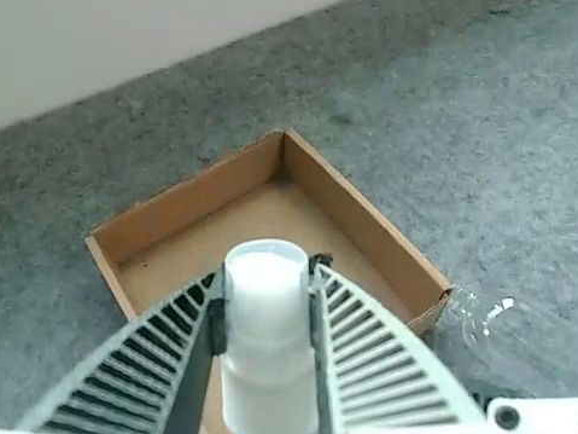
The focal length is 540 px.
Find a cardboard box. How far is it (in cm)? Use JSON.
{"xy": [276, 190], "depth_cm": 39.2}
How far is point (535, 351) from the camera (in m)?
0.308
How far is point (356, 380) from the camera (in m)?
0.093
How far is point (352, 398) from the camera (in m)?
0.089
